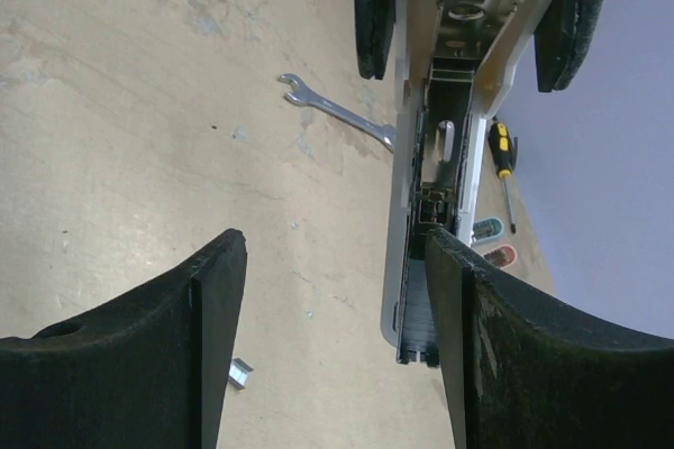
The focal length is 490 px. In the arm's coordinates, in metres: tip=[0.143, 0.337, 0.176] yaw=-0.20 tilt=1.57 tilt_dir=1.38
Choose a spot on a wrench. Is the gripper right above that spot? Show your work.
Wrench: at (302, 98)
Where the gripper would land: (116, 373)
Gap right in the image ≈ 0.095 m
Gap up in the image ≈ 0.277 m
Image right, in the arm's axes = (cos(yaw), sin(yaw)) = (cos(-0.20), sin(-0.20)) = (0.980, -0.199)
Image up, in the arm's axes = (-sin(yaw), cos(yaw)) = (0.199, 0.980)
Move = gap right * image right + gap up * image up = 0.095 * (0.980, -0.199) + 0.277 * (0.199, 0.980) = (0.148, 0.253) m
Target = tip + move = (0.143, 0.337) + (0.148, 0.253) = (0.291, 0.590) m
Length of the move = sqrt(0.148^2 + 0.253^2) = 0.293 m
Lined up (within 0.02 m)? 0.293 >= 0.02, so no
